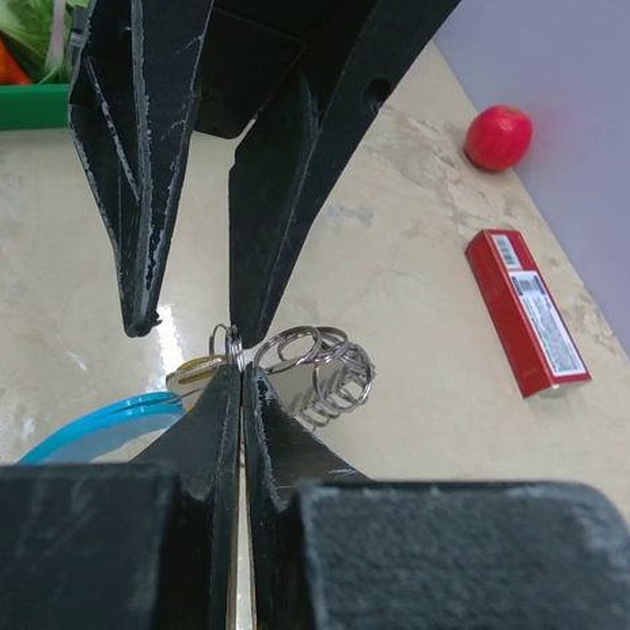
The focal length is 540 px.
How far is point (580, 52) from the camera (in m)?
0.607
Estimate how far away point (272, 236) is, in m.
0.155
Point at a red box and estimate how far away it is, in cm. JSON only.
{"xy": [545, 359], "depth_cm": 51.8}
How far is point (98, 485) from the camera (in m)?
0.034
